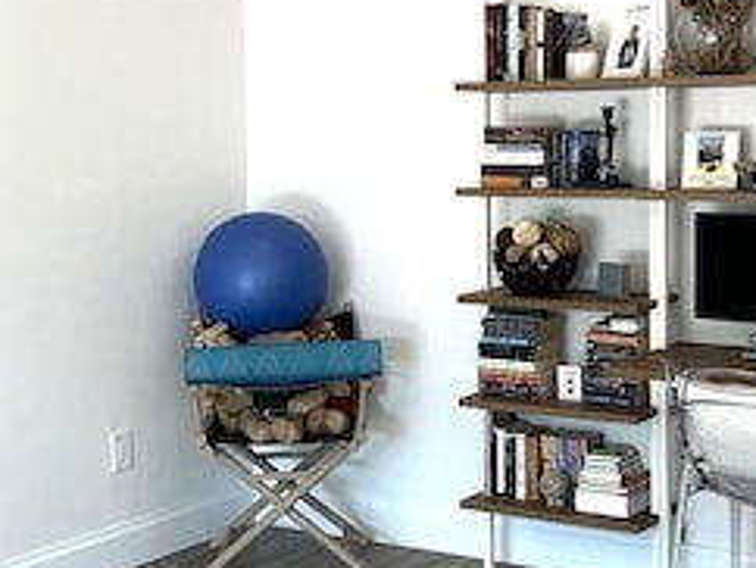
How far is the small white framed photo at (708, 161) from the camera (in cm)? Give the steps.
Endpoints: (712, 127), (712, 189)
True span ≈ 18.7 cm
Span in pixels = 189 - 127 = 62 px
Focal length ≈ 1490 px
Depth = focal length × true span / span in pixels = 1490 × 18.7 / 62 = 449.4 cm
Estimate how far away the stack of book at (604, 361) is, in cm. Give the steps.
Endpoints: (615, 315), (615, 408)
True span ≈ 28.6 cm
Span in pixels = 408 - 315 = 93 px
Depth = focal length × true span / span in pixels = 1490 × 28.6 / 93 = 458.2 cm
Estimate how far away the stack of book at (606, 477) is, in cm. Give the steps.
Endpoints: (575, 482), (650, 482)
True span ≈ 22.9 cm
Span in pixels = 650 - 575 = 75 px
Depth = focal length × true span / span in pixels = 1490 × 22.9 / 75 = 454.9 cm
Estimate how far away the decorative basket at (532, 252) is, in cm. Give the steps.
Endpoints: (492, 257), (580, 257)
True span ≈ 27.8 cm
Span in pixels = 580 - 492 = 88 px
Depth = focal length × true span / span in pixels = 1490 × 27.8 / 88 = 470.7 cm
